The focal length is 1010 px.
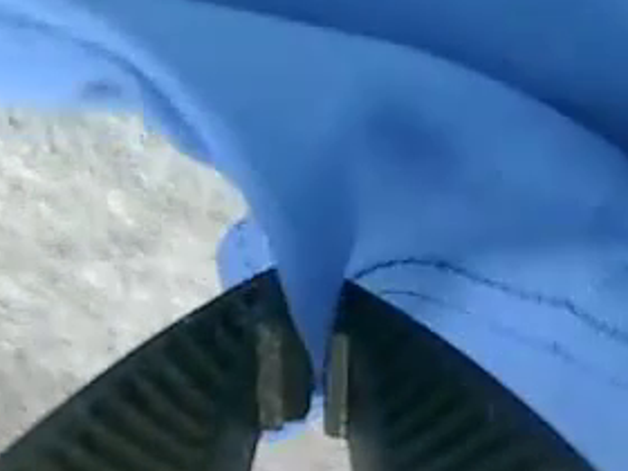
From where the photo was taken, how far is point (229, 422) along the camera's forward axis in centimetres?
10.9

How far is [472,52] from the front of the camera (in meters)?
0.132

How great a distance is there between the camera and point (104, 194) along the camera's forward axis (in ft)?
0.611

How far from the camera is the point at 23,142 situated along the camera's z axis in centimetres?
18.2

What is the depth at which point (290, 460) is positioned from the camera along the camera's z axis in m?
0.229

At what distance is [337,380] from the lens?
12.0 cm

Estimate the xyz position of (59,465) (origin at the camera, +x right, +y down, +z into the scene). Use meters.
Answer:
(-0.023, 0.021, 0.098)

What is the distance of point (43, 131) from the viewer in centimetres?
17.9

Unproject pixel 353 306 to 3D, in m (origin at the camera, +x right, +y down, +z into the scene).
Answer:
(0.005, 0.009, 0.130)

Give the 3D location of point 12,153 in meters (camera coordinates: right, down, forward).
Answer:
(-0.054, -0.015, 0.185)

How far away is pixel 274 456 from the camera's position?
229 millimetres

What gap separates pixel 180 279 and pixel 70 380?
0.046 meters

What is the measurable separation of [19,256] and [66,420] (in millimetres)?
107

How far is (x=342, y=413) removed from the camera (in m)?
0.120
